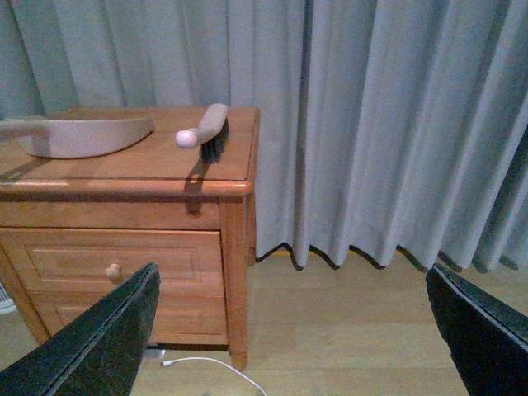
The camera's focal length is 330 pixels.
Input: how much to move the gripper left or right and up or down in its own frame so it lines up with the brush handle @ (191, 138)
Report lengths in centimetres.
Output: left: 10 cm / down: 7 cm
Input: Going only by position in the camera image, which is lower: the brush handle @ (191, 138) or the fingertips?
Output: the fingertips
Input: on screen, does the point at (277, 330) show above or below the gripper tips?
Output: below
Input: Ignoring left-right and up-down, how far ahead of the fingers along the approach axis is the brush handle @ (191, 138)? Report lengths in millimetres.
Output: 322 mm
